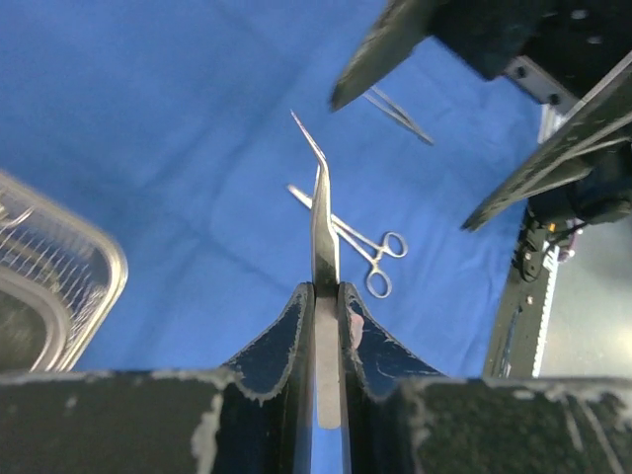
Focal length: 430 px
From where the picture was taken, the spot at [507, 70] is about 20 centimeters away.
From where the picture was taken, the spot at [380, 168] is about 44 centimeters away.
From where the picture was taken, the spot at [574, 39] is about 18 centimeters away.
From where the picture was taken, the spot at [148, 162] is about 31 centimeters away.
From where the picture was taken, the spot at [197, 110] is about 34 centimeters away.
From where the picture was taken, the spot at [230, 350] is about 32 centimeters away.
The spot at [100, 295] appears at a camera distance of 23 centimeters.
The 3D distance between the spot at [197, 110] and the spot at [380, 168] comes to 19 centimeters.
